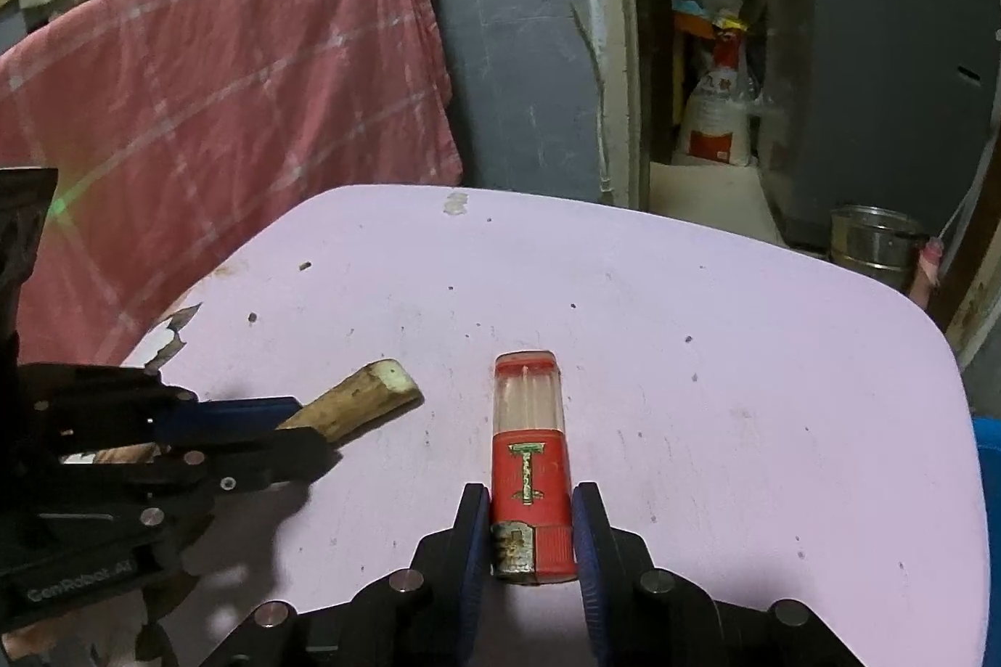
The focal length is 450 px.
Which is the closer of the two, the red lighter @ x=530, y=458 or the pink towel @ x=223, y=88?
The red lighter, I think.
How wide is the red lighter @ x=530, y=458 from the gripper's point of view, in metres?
Looks like 0.022 metres.
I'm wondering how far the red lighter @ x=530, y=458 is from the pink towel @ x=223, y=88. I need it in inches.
14.8 inches or so.
